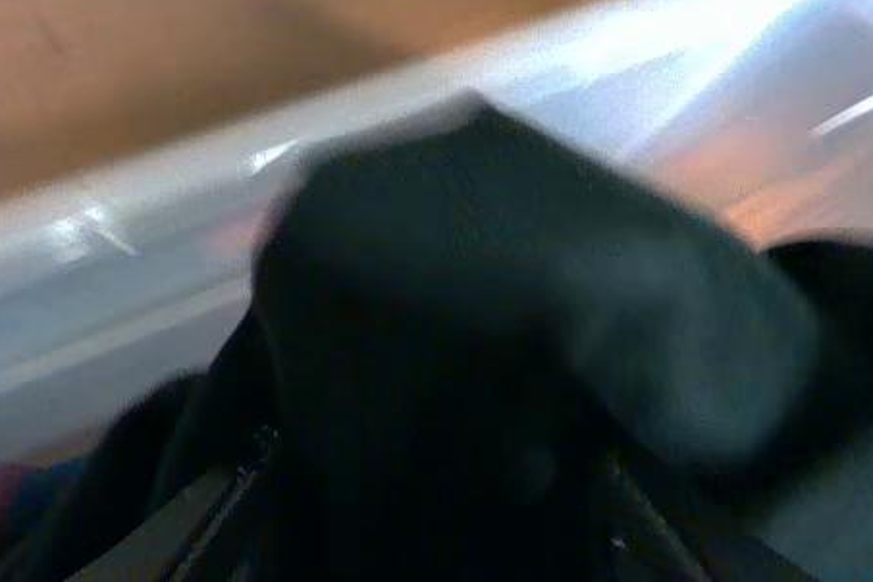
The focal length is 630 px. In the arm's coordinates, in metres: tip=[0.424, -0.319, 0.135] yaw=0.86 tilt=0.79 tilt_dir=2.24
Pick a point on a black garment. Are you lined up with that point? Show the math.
Black garment: pixel (557, 380)
Where the gripper would land if it went straight down: (420, 456)
Error right in the image ≈ 0.018 m
Error up in the image ≈ 0.011 m
Image right, in the arm's axes = (cos(yaw), sin(yaw)) = (cos(0.86), sin(0.86)) = (0.652, 0.758)
Image up, in the arm's axes = (-sin(yaw), cos(yaw)) = (-0.758, 0.652)
Move = error right · image right + error up · image up = 0.018 · (0.652, 0.758) + 0.011 · (-0.758, 0.652) = (0.003, 0.021) m
New position = tip + move = (0.424, -0.319) + (0.003, 0.021) = (0.427, -0.298) m
Distance to move = √(0.003² + 0.021²) = 0.021 m
Lined up (within 0.02 m)? 0.021 ≥ 0.02, so no
